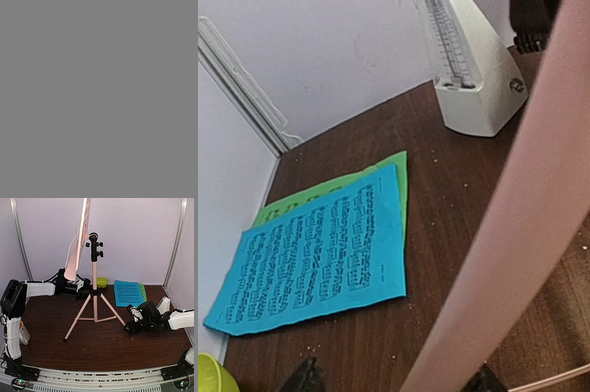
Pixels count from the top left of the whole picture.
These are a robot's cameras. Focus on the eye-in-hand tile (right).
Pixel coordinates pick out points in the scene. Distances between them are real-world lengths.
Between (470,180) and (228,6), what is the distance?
57.7 cm

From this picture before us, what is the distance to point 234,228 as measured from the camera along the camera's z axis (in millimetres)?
535

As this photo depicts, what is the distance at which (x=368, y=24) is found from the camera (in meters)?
0.604

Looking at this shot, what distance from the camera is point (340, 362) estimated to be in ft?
0.965

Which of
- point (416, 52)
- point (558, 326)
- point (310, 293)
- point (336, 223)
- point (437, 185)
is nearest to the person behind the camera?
point (558, 326)

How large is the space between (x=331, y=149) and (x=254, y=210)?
0.185 m

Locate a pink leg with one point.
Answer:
(541, 178)

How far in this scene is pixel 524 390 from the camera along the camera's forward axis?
0.677 feet

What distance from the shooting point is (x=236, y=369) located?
13.45 inches

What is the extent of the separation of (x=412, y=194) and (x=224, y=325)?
30.3 cm

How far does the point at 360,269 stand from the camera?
359 millimetres

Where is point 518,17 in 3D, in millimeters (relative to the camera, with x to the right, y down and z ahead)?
(82, -116, 191)

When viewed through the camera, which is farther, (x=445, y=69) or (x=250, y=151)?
(x=250, y=151)

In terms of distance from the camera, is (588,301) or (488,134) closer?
(588,301)

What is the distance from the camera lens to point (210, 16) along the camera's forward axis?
559 mm

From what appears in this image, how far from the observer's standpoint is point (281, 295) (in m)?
0.392

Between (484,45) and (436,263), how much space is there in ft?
0.867

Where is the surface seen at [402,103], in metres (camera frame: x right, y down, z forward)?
(0.017, -0.169, 0.605)
